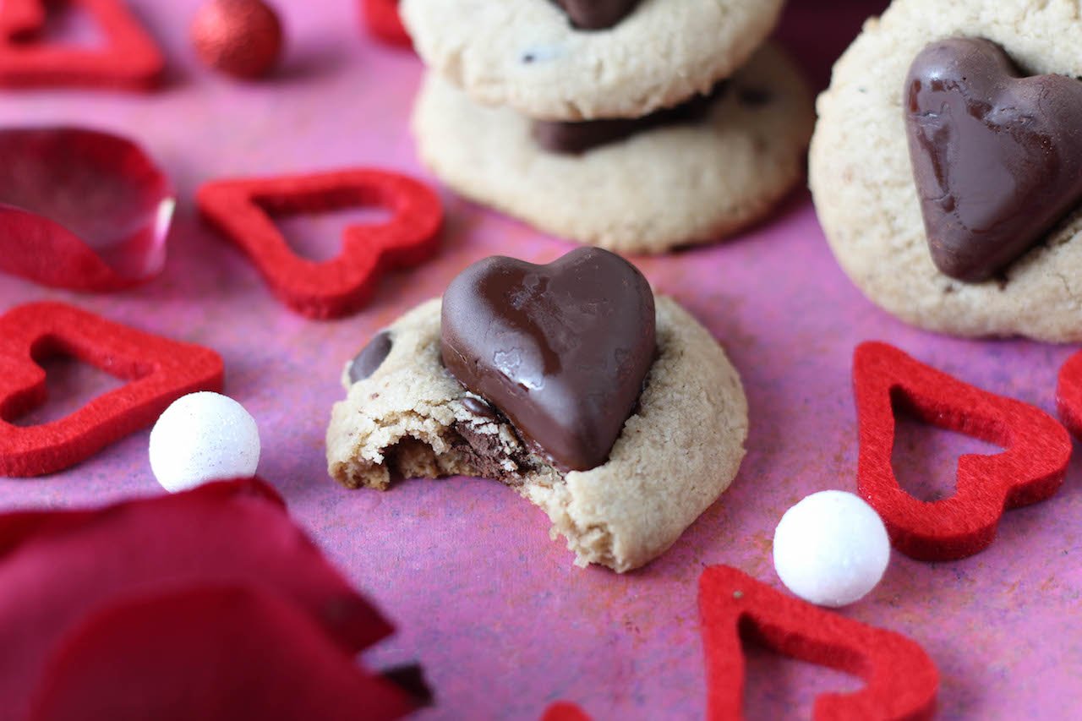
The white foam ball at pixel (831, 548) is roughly 1.5 centimeters across.
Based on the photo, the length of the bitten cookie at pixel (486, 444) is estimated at 5.8 centimeters.
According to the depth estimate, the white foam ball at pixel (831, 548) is 23.2 centimeters from the camera.
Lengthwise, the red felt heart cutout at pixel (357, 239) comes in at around 3.9 centimeters.
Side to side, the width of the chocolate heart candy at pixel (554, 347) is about 3.0 centimeters.
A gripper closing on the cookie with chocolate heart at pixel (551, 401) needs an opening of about 5.7 centimeters.
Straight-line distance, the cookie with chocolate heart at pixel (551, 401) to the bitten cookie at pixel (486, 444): 1.6 centimeters.
